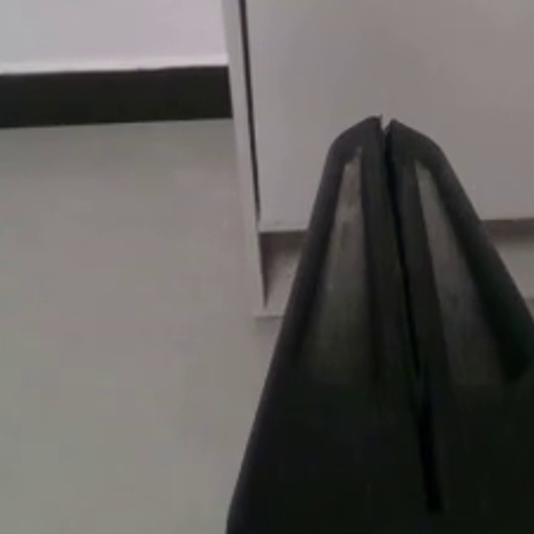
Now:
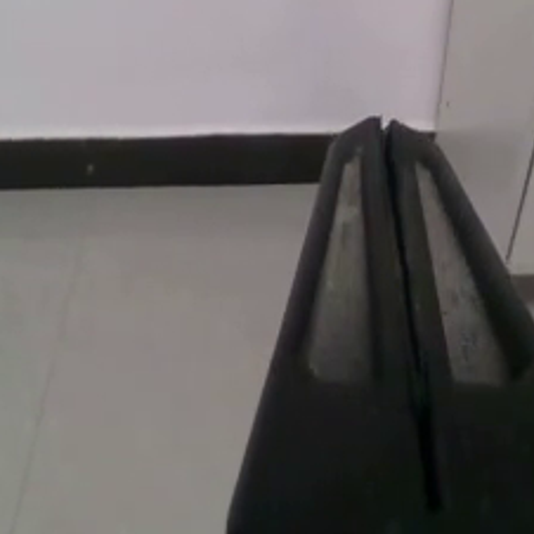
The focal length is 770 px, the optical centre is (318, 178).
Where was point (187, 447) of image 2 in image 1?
out of view
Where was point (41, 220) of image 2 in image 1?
out of view
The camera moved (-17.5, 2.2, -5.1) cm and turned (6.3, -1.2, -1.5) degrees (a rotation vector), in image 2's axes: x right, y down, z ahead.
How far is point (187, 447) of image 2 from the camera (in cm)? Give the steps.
Same point in image 1: out of view, so can't triangulate
Depth by eye ~ 58.6 cm
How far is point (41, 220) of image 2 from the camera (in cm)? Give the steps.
Same point in image 1: out of view, so can't triangulate
Depth by eye ~ 73.1 cm
